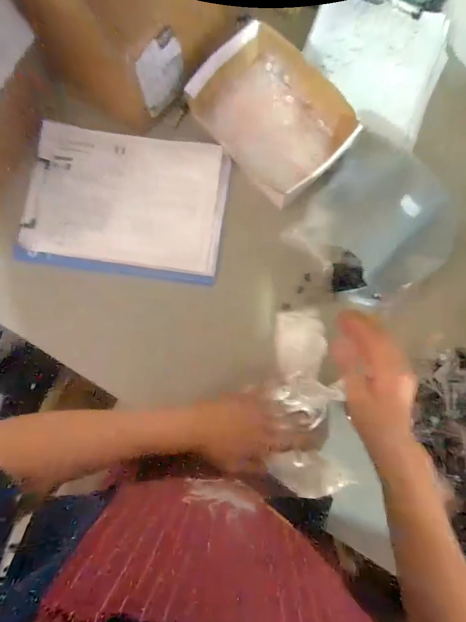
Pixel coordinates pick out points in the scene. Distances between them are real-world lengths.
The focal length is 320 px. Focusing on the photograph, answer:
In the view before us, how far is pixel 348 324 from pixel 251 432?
0.718 feet

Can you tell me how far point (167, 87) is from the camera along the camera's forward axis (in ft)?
1.55

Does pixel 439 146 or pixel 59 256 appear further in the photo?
pixel 439 146

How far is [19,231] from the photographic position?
0.48m

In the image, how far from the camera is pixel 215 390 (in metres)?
0.51

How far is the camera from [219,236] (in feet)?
1.67

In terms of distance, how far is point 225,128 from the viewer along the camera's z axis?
52.8cm

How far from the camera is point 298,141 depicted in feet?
1.71

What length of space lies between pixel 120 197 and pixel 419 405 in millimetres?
569

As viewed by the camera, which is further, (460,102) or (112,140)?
(460,102)

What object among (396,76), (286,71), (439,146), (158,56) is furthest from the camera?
(439,146)

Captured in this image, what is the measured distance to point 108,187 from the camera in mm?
524

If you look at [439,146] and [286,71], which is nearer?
[286,71]

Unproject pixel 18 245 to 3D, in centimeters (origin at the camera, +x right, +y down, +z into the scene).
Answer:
(-32.1, -9.8, 47.7)

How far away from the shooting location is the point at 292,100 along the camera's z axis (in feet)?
1.67

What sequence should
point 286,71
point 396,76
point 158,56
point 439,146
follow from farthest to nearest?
point 439,146
point 396,76
point 286,71
point 158,56

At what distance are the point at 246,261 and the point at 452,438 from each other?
40.2 cm

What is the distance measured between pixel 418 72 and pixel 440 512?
67.5cm

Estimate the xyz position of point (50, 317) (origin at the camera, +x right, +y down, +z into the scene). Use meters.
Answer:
(-0.263, 0.009, 0.458)

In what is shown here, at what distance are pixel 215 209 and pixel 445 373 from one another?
43.3cm

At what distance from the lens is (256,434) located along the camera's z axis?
0.46m

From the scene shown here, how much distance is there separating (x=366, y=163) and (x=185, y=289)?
0.34m

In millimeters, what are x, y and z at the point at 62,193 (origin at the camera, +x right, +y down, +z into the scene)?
(-273, -188, 512)
